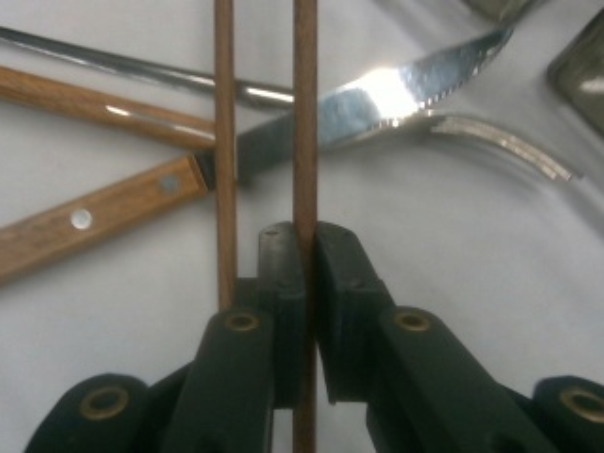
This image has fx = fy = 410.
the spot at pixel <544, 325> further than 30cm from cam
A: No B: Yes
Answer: A: No
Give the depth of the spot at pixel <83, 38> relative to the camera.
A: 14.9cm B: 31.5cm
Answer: A: 14.9cm
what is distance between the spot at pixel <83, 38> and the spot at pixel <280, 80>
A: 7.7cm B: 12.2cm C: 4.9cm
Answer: A: 7.7cm
